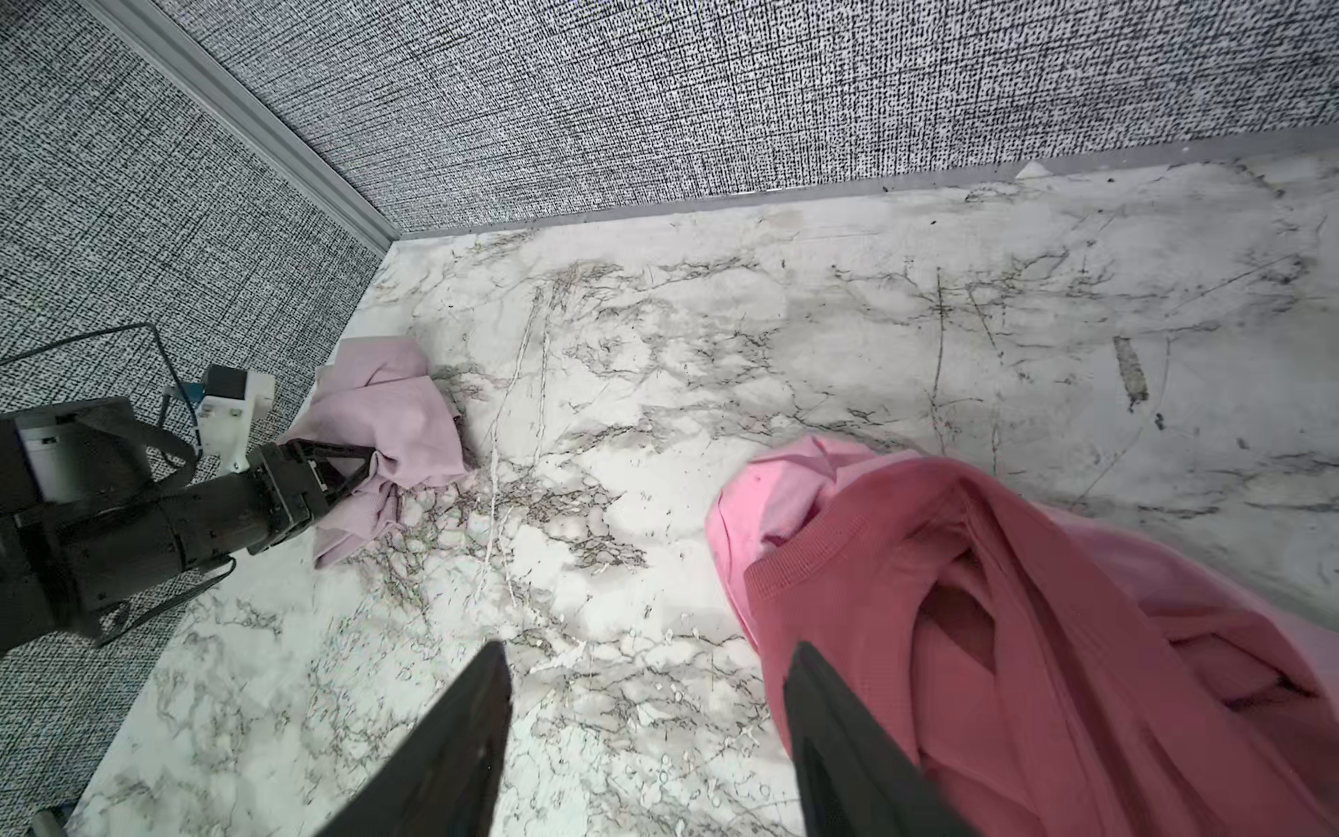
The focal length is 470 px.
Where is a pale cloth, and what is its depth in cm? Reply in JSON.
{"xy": [391, 413], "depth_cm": 45.6}
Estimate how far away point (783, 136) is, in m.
0.42
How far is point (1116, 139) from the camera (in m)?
0.34
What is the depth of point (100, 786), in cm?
47.3
